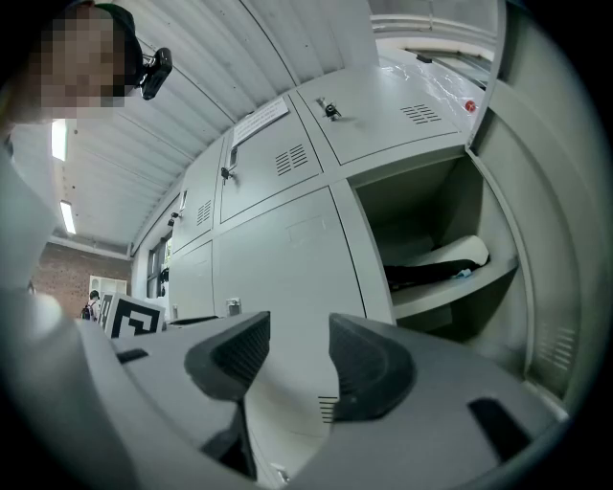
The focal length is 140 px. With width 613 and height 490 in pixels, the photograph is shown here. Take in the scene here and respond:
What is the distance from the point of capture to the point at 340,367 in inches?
3.11

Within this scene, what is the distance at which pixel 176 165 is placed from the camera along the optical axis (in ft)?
4.486

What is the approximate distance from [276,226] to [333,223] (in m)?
0.099

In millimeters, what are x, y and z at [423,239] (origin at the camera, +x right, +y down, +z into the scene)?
(460, -20, 441)

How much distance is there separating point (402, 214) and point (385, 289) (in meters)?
0.399

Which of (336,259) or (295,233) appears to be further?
(295,233)

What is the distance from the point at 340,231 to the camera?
200 mm

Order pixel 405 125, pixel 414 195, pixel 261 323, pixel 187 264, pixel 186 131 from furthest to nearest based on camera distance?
pixel 186 131, pixel 187 264, pixel 414 195, pixel 405 125, pixel 261 323

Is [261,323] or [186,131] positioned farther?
[186,131]

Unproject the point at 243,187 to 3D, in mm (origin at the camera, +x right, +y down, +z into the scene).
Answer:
(-131, -136, 315)

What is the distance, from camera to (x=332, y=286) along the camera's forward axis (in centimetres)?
18.8

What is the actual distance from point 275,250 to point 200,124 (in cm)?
178.8

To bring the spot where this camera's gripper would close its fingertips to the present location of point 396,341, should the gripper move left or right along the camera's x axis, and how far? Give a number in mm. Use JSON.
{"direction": "right", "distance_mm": 50}

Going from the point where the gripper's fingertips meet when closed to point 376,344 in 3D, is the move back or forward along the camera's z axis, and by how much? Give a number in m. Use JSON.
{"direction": "back", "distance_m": 0.052}

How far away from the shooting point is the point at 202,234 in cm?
34.9

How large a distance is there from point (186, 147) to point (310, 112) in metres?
1.807

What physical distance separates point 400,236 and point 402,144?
38.4cm

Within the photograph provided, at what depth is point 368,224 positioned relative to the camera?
7.81 inches

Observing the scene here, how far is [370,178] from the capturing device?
0.214 metres

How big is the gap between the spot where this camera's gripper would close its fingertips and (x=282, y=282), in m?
0.116

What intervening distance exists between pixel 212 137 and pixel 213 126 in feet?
0.429

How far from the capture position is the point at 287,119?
1.040 ft

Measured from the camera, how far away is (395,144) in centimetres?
18.9

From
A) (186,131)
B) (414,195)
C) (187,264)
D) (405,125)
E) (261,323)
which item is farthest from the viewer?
(186,131)

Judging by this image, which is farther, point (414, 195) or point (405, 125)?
point (414, 195)

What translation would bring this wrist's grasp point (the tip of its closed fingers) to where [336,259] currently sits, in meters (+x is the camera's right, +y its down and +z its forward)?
(0.057, -0.033, 0.087)

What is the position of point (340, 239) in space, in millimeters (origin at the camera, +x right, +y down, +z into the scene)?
(57, -7, 198)
